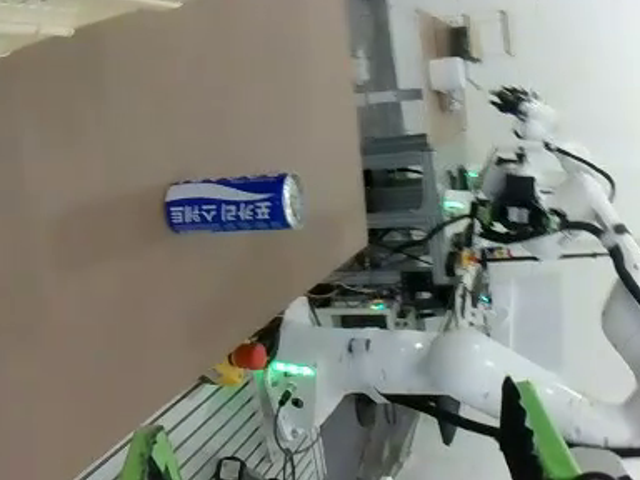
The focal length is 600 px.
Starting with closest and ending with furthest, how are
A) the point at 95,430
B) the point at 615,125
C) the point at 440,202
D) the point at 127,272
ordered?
1. the point at 95,430
2. the point at 127,272
3. the point at 440,202
4. the point at 615,125

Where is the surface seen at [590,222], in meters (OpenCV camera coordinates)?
(0.482, -0.033, 1.006)

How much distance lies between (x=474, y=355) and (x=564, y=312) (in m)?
3.426

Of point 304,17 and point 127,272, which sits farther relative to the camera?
point 304,17

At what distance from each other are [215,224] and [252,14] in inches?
13.02

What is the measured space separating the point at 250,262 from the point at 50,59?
0.373m

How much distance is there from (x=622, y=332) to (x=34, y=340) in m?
0.884

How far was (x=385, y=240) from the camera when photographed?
10.066 feet

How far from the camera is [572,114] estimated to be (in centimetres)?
382.9

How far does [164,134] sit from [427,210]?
2.120 meters

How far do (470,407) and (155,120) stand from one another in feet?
2.072

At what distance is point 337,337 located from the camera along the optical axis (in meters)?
1.019

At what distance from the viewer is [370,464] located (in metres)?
3.796

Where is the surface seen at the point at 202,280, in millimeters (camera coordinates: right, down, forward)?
(-126, 43, 637)

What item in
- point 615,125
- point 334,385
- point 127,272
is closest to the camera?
point 127,272

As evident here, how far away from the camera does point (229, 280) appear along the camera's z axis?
2.258ft

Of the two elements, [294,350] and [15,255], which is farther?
[294,350]

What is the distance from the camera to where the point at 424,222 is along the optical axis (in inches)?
102.98

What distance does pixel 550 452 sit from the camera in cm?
11.4

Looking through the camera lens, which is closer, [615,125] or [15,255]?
[15,255]

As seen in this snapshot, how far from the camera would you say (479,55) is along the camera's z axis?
2966mm

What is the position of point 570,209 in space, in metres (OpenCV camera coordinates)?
(0.450, -0.057, 1.024)

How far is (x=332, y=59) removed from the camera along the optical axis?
1013mm
